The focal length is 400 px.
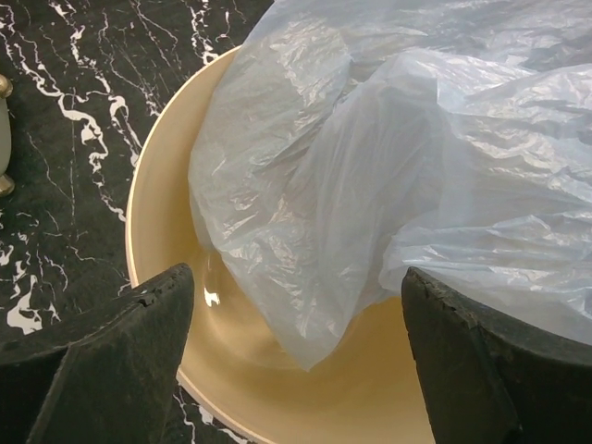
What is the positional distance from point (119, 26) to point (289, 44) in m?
0.377

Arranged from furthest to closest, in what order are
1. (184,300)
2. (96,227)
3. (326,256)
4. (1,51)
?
1. (1,51)
2. (96,227)
3. (326,256)
4. (184,300)

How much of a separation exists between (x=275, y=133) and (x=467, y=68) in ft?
0.297

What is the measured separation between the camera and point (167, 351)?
12.1 centimetres

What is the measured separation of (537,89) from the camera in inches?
6.16

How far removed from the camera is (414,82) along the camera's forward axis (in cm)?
15.6

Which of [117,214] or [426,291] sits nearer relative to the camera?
[426,291]

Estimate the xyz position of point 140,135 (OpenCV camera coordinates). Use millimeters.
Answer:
(-174, -97, 449)

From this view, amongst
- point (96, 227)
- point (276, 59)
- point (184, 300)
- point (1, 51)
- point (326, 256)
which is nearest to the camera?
point (184, 300)

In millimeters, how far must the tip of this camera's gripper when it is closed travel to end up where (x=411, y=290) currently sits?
42

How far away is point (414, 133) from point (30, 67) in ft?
1.538

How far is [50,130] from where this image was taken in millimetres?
432

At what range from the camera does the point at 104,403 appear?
0.083m

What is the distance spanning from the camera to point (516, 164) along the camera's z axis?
0.150 m

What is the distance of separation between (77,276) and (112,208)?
0.076m

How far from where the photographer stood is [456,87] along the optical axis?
0.518 feet

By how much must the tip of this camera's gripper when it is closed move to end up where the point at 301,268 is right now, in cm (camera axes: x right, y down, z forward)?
(0.2, 0.3, 4.0)

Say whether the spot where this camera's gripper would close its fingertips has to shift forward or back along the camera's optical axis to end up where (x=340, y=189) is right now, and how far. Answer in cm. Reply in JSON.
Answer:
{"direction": "forward", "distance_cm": 2.8}

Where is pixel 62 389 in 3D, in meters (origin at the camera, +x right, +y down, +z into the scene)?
(-0.040, 0.029, 0.069)

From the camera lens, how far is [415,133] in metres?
0.158

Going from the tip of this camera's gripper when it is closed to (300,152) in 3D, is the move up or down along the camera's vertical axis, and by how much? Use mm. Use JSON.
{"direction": "up", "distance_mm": 53}

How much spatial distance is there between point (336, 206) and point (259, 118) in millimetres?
63

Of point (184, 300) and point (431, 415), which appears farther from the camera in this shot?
point (184, 300)

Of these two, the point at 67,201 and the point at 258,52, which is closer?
the point at 258,52

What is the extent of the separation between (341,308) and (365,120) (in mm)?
83

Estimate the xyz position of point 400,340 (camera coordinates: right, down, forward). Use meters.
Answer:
(0.070, 0.079, 0.264)

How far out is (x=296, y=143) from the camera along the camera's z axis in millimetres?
196
